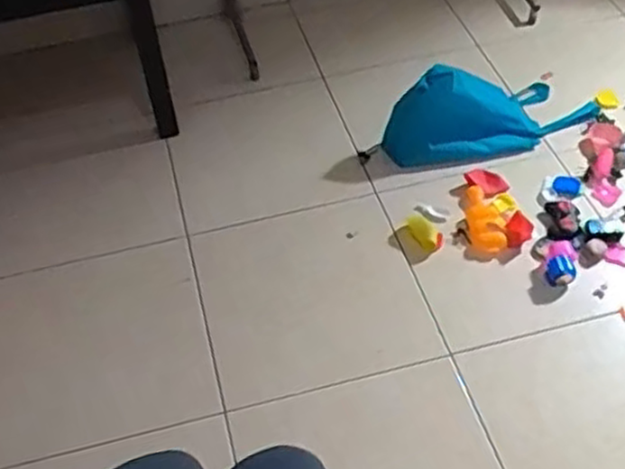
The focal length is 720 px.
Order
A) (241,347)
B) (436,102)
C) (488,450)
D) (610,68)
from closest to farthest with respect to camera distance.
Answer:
(488,450) → (241,347) → (436,102) → (610,68)

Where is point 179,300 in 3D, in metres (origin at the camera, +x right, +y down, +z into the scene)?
(-0.261, 0.131, 1.416)

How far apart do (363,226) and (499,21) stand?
845 millimetres

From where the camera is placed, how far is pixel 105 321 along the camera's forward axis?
136.2 cm

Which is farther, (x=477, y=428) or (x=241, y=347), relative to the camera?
(x=241, y=347)

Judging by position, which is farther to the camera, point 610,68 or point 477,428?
point 610,68

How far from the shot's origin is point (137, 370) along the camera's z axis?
1.29 m

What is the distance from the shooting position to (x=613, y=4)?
2.00m

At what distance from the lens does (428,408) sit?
1.27 m

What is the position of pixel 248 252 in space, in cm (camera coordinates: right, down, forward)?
(-13.3, 3.7, 149.8)

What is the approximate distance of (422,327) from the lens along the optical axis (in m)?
1.36

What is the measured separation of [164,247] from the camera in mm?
1478

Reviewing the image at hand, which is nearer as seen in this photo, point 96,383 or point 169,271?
point 96,383

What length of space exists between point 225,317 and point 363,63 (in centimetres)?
88.3

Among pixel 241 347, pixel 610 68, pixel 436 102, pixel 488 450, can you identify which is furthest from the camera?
pixel 610 68

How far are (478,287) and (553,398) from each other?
249 mm

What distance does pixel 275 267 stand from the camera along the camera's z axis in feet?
4.86

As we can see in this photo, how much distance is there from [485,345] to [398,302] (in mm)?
185

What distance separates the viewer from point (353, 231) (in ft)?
4.90

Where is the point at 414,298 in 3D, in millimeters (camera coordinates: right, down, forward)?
(197, 123, 1408)

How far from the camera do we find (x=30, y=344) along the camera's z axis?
135.7cm

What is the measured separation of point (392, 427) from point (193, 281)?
489 mm

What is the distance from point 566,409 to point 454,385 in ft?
0.62
